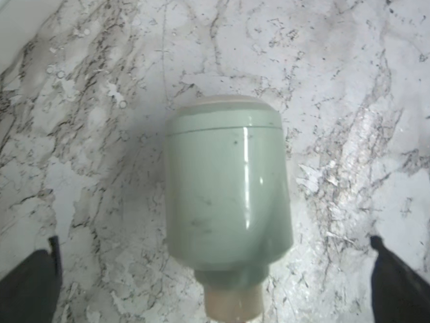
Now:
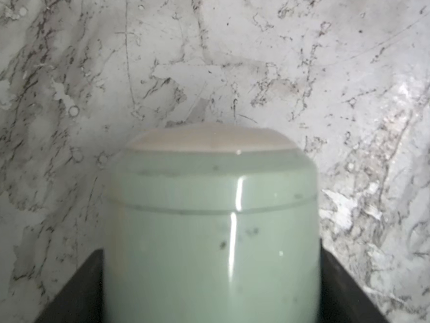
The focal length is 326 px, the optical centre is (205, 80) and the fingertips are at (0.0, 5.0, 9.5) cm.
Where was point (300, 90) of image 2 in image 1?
[283, 96]
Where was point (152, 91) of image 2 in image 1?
[180, 92]
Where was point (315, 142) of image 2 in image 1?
[294, 132]
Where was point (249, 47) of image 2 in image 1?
[249, 65]
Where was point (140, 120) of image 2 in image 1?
[172, 112]
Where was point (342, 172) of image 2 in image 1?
[312, 152]
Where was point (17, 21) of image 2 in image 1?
[82, 38]
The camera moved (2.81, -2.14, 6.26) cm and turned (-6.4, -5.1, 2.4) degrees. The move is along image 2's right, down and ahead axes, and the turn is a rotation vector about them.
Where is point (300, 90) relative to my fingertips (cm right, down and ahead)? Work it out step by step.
Same point in image 1: (283, 96)
Lens distortion: small
Corrected for the turn = (283, 96) rotated by (6.4, 5.1, -2.4) degrees = (314, 55)
Shift in y = 55 - 90 = -35 px
Pixels from centre = 55 - 80 = -25 px
Depth = (focal length × move down - pixels from centre × move ahead) / shift = (326 × (-2.14) - (-25) × 6.26) / (-35) = (-697.64 - (-156.5)) / (-35) = -541.14 / (-35) = 15.5 cm
Right of the camera = (x - centre x) × depth / focal length = (300 - 205) × 15.5 / 326 = 4.5 cm
Down from the camera = (y - centre y) × depth / focal length = (90 - 80) × 15.5 / 326 = 0.5 cm
Offset = (right, down, depth) - fingertips = (4.5, 0.5, 15.5) - (0.0, 5.0, 9.5) = (4.5, -4.5, 6.0) cm
Between the fingers? no
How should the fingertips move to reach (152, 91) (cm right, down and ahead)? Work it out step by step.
Same point in image 1: (180, 92)
Lens distortion: small
Corrected for the turn = (180, 92) rotated by (6.4, 5.1, -2.4) degrees = (209, 56)
Shift in x = 209 - 152 = 57 px
Pixels from centre = 209 - 205 = 4 px
Depth = (focal length × move right - pixels from centre × move ahead) / shift = (326 × 2.81 - 4 × 6.26) / 57 = (916.06 - 25.04) / 57 = 891.02 / 57 = 15.6 cm
Right of the camera = (x - centre x) × depth / focal length = (152 - 205) × 15.6 / 326 = -2.5 cm
Down from the camera = (y - centre y) × depth / focal length = (91 - 80) × 15.6 / 326 = 0.5 cm
Offset = (right, down, depth) - fingertips = (-2.5, 0.5, 15.6) - (0.0, 5.0, 9.5) = (-2.5, -4.5, 6.1) cm
Between the fingers? no
